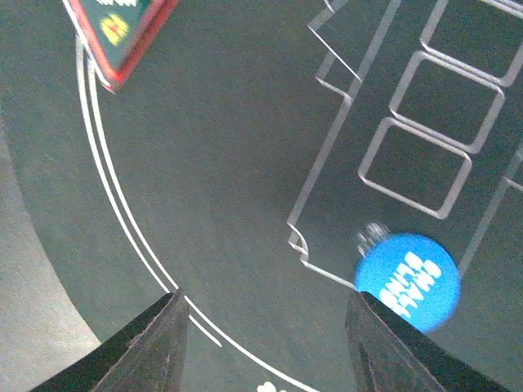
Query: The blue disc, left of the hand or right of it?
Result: Right
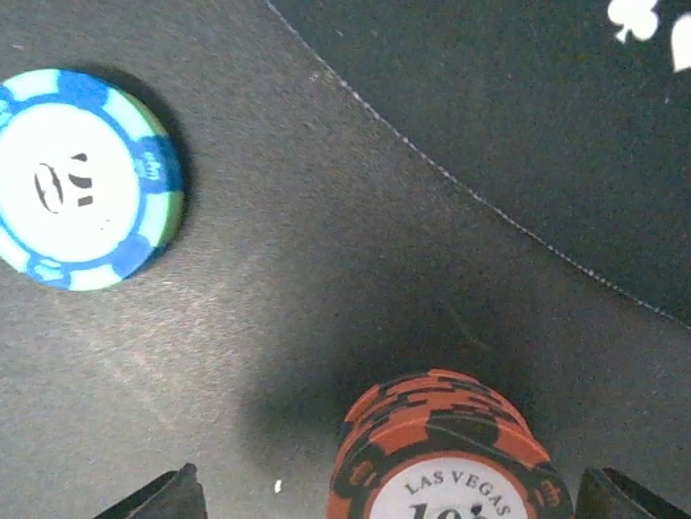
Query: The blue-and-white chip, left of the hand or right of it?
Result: Left
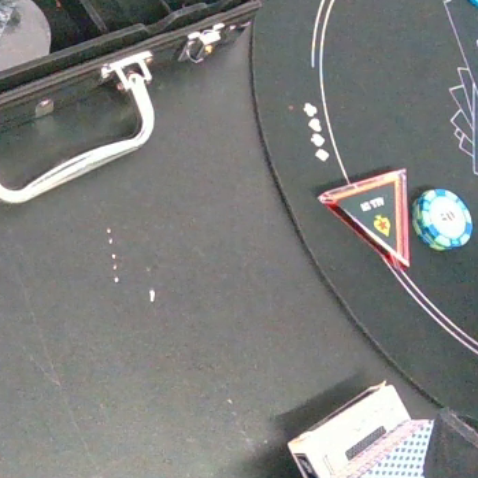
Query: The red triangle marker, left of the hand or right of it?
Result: Right
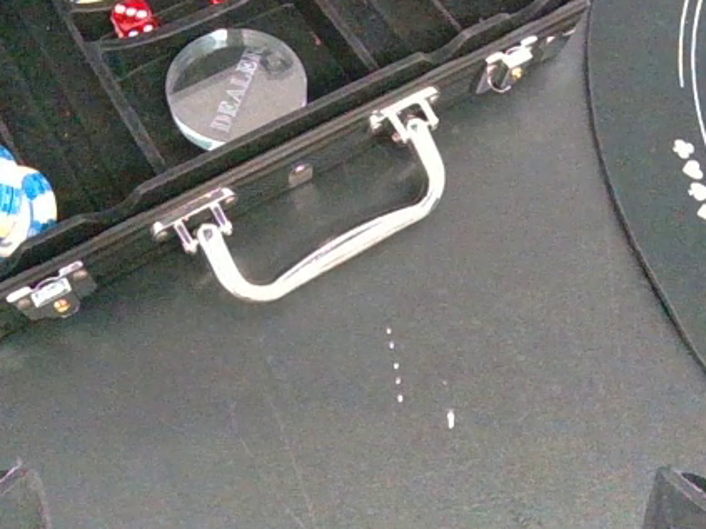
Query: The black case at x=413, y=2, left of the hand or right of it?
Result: Right
